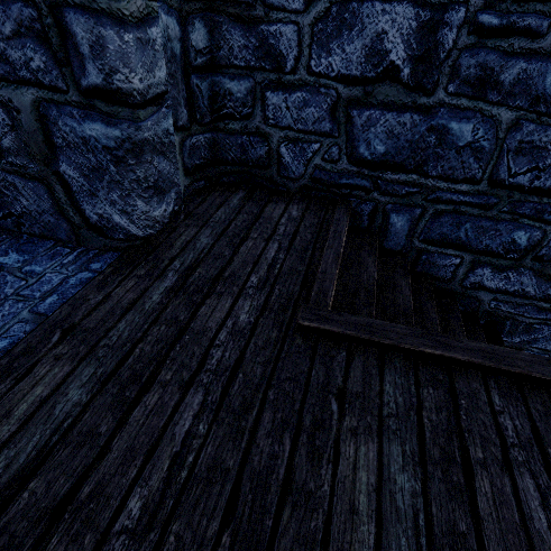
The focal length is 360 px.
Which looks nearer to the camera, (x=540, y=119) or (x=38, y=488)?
(x=38, y=488)

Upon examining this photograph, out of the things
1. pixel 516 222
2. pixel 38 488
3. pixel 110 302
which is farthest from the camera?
pixel 516 222

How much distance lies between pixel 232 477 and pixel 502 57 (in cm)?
339

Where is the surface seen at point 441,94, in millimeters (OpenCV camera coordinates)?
(1366, -1470, 2994)

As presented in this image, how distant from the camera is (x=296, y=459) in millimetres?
1465

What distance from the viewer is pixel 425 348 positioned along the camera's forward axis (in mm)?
1969

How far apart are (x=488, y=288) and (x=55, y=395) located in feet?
13.0

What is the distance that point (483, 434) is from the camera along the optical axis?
1615 millimetres

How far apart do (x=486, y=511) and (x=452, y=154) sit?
283cm

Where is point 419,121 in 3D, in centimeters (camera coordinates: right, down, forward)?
(124, -131, 314)

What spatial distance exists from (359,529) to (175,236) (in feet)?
7.59

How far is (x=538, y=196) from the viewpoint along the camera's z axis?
3.20 metres

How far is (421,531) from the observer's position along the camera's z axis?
126cm

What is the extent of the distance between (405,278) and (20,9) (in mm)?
3194

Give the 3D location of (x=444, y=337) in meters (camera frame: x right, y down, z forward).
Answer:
(1.00, 0.37, 2.06)

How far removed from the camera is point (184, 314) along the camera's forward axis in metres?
2.16

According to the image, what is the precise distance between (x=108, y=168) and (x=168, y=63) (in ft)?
3.52

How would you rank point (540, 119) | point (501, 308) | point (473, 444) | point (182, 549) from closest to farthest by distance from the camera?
point (182, 549) < point (473, 444) < point (540, 119) < point (501, 308)

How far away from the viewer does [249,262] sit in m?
2.66

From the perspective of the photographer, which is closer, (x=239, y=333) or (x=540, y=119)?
(x=239, y=333)

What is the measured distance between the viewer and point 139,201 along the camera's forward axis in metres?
2.38

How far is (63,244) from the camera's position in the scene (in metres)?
2.71
